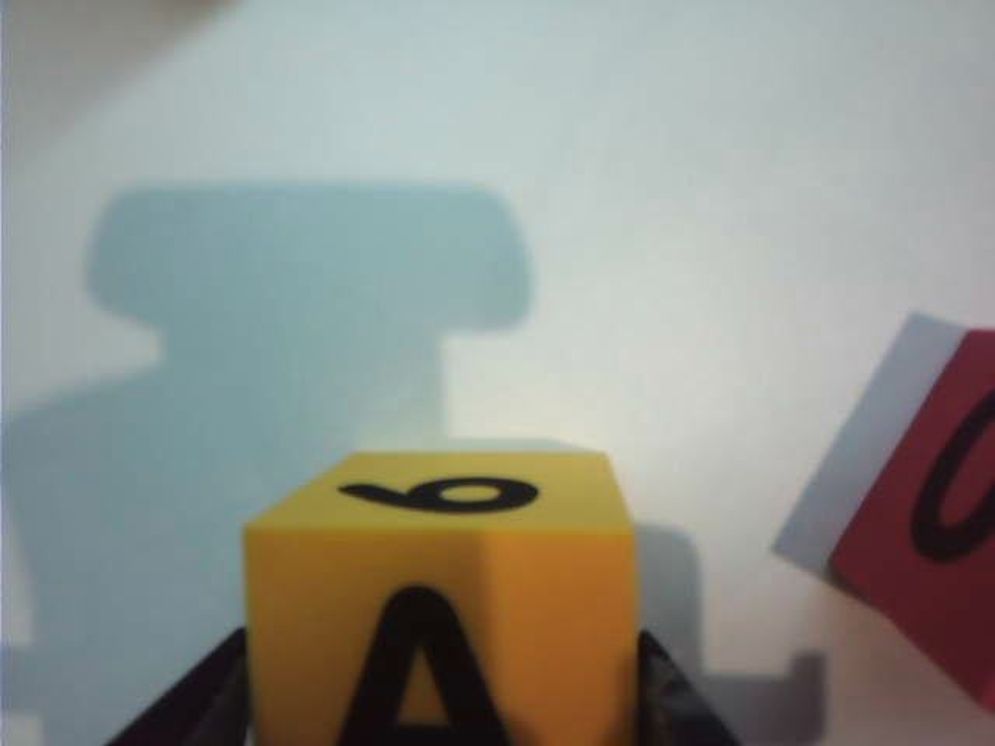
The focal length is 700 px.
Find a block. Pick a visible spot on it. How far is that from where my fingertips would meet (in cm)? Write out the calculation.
Where the fingertips would meet: at (441, 657), depth ≈ 9.5 cm
Block: at (440, 599), depth ≈ 8.8 cm
Ahead = object depth − fingertip depth = 8.8 − 9.5 = -0.7 cm
Right of the fingertips ≈ 0.1 cm
Down from the fingertips ≈ -1.0 cm
Straight-line distance = √(ahead² + right² + down²) = √((-0.7)² + 0.1² + (-1.0)²) = 1.2 cm
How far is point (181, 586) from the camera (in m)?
0.15
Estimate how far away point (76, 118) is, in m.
0.14
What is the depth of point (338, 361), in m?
0.14
